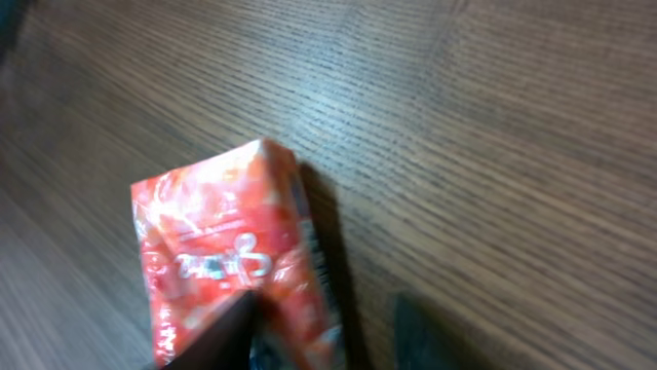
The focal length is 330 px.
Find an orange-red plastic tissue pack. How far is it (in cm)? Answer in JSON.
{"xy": [222, 215], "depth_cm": 9.7}
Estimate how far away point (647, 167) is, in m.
0.08
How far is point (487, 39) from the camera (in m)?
0.10
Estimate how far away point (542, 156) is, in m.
0.09
